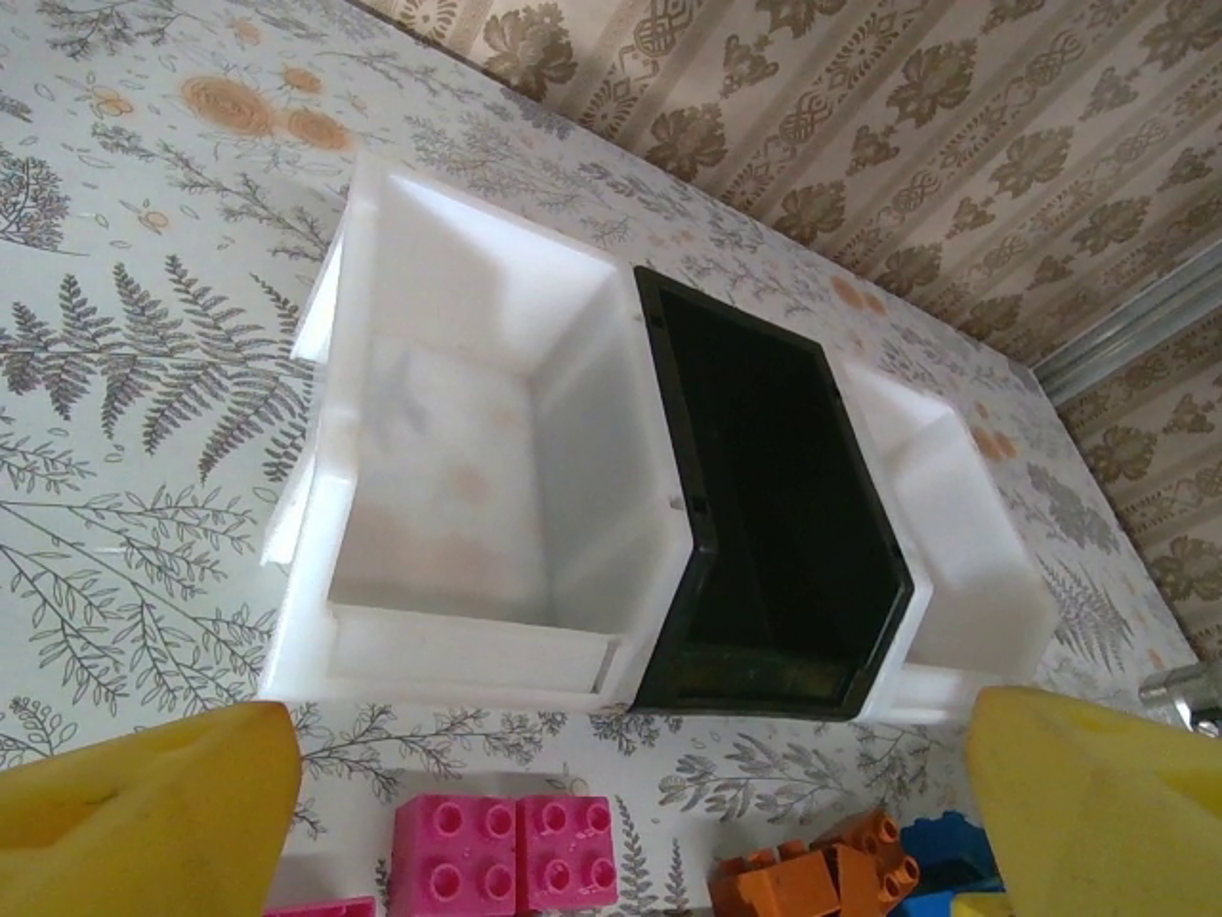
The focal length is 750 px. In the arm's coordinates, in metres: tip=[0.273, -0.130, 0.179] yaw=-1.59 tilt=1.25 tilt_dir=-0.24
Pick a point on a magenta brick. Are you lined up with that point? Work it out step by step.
Magenta brick: at (506, 849)
Going straight down, the gripper lands: below the image
Error right in the image ~ 0.053 m
Error up in the image ~ 0.024 m
Image right, in the arm's axes = (cos(yaw), sin(yaw)) = (cos(-1.59), sin(-1.59)) = (-0.019, -1.000)
Image up, in the arm's axes = (-sin(yaw), cos(yaw)) = (1.000, -0.019)
Move = error right * image right + error up * image up = 0.053 * (-0.019, -1.000) + 0.024 * (1.000, -0.019) = (0.023, -0.053) m
New position = tip + move = (0.273, -0.130) + (0.023, -0.053) = (0.296, -0.183) m
Length of the move = sqrt(0.023**2 + (-0.053)**2) = 0.058 m
Lined up (within 0.02 m)? 0.058 >= 0.02, so no
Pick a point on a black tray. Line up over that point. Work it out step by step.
Black tray: at (764, 497)
Going straight down, the gripper lands: below the image
Error right in the image ~ 0.175 m
Error up in the image ~ 0.205 m
Image right, in the arm's axes = (cos(yaw), sin(yaw)) = (cos(-1.59), sin(-1.59)) = (-0.019, -1.000)
Image up, in the arm's axes = (-sin(yaw), cos(yaw)) = (1.000, -0.019)
Move = error right * image right + error up * image up = 0.175 * (-0.019, -1.000) + 0.205 * (1.000, -0.019) = (0.202, -0.179) m
New position = tip + move = (0.273, -0.130) + (0.202, -0.179) = (0.475, -0.309) m
Length of the move = sqrt(0.202**2 + (-0.179)**2) = 0.270 m
Lined up to begin with (within 0.02 m)? 0.270 >= 0.02, so no
